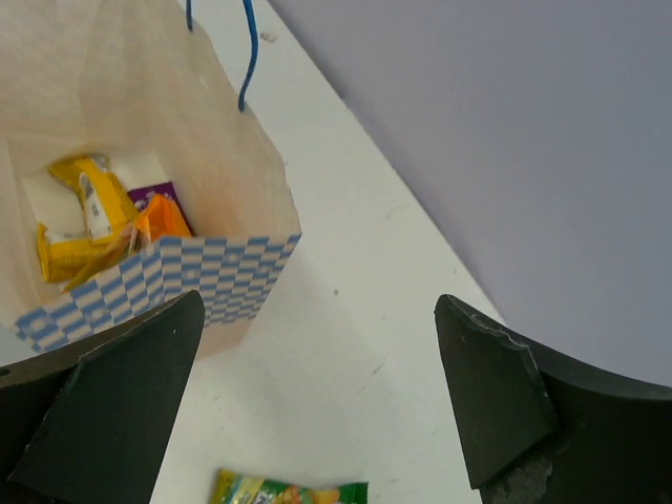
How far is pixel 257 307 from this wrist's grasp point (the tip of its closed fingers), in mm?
220

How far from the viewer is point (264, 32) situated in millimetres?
715

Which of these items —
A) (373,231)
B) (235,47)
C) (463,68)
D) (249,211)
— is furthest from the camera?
(235,47)

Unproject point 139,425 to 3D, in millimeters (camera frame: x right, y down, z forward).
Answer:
(-49, 42, 102)

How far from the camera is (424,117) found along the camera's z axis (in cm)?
60.6

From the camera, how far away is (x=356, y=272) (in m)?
0.574

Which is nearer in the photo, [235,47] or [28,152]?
[28,152]

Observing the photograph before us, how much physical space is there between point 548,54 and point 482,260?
0.962ft

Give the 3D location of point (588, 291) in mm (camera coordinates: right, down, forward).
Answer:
(321, 42, 519)

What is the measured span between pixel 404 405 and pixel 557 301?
0.835 ft

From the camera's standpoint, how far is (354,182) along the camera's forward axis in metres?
0.642

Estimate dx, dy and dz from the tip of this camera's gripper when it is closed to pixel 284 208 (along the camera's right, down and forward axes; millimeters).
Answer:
(-28, -49, 117)

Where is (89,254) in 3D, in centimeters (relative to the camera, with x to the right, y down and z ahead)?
(-26.2, -0.4, 43.3)

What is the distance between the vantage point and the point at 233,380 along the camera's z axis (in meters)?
0.457

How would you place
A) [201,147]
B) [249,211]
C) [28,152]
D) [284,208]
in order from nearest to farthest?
[284,208] < [249,211] < [201,147] < [28,152]

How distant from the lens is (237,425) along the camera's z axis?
43.9 cm

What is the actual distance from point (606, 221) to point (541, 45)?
21.1 centimetres

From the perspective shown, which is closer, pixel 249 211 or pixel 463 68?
pixel 249 211

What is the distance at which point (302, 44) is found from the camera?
74.2cm

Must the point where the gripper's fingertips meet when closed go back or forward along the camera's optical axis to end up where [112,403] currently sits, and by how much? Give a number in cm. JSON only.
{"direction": "back", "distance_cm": 6.0}

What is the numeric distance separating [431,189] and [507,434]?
1.946ft

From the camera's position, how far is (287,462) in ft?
1.446

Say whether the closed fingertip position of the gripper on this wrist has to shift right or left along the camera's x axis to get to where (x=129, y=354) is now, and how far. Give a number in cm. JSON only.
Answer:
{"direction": "left", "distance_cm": 4.3}

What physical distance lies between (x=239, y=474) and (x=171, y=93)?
37.6 cm

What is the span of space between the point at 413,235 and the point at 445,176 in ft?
0.331

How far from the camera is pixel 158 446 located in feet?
0.372
